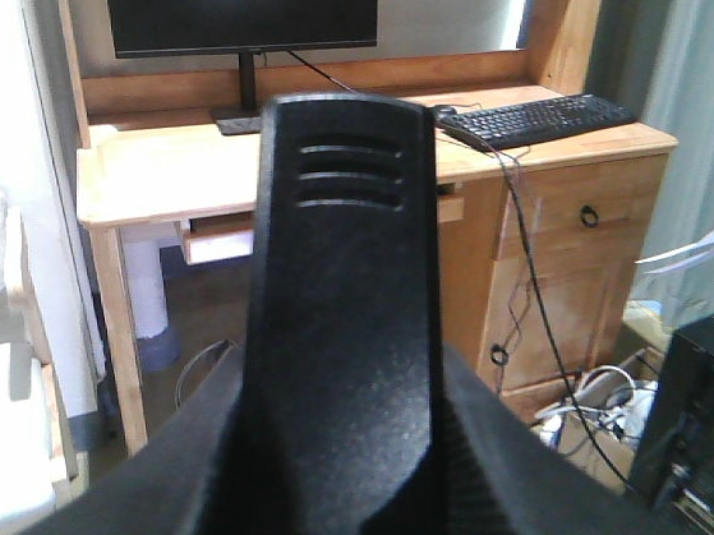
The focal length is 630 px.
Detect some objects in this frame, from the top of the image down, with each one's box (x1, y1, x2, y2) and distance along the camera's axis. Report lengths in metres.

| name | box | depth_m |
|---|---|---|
| black computer keyboard | [437, 94, 636, 152] | 1.309 |
| black computer mouse | [429, 105, 457, 121] | 1.345 |

